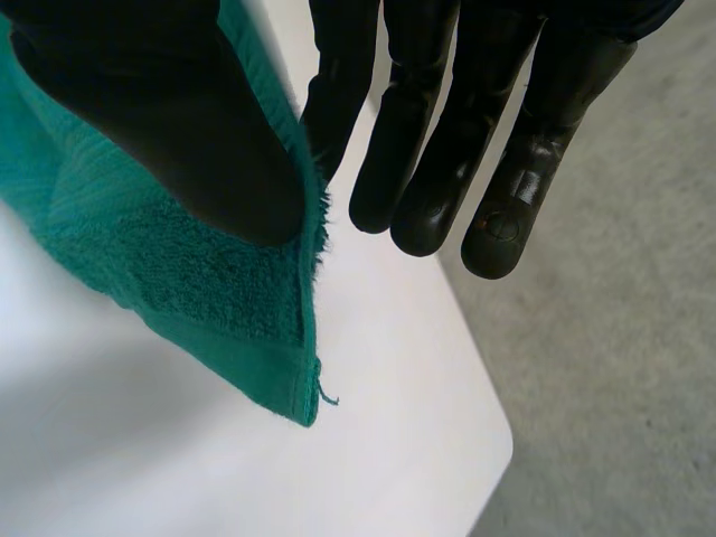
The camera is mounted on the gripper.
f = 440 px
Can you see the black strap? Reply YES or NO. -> NO
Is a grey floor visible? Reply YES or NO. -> YES
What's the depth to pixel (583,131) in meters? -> 0.632 m
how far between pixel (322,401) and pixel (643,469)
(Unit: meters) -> 0.533 m
